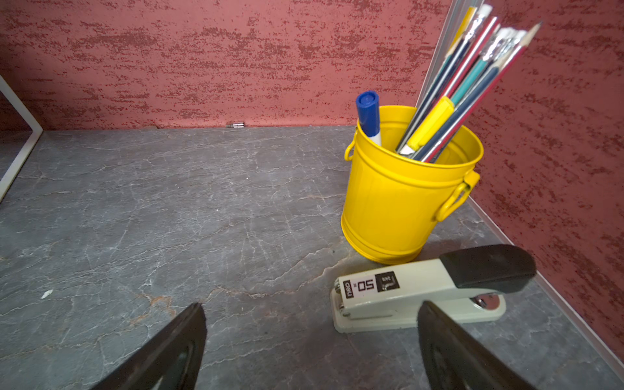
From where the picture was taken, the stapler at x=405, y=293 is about 16.0 cm away.
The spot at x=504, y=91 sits 30.8 cm from the camera.
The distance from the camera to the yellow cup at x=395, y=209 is 17.9 cm.
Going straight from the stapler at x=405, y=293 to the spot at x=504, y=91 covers 32.4 cm.
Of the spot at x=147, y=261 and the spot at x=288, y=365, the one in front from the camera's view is the spot at x=288, y=365.
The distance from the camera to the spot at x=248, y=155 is 34.8 cm.
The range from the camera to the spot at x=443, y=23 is 37.9 cm.
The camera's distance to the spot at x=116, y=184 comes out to 28.8 cm.
